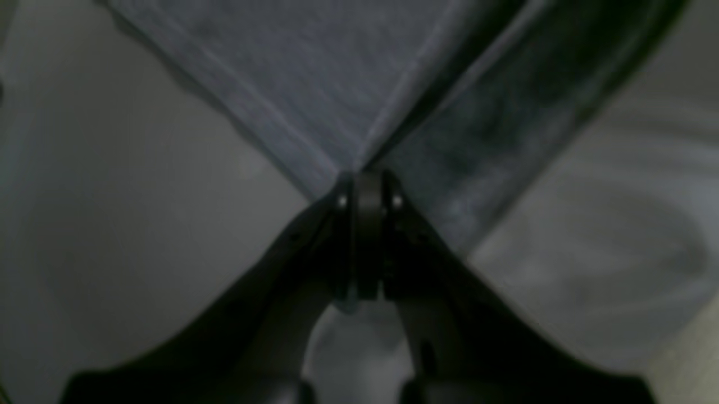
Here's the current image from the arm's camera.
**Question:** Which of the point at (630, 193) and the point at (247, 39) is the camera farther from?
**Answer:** the point at (247, 39)

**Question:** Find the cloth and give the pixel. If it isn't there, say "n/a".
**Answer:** (315, 83)

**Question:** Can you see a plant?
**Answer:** nope

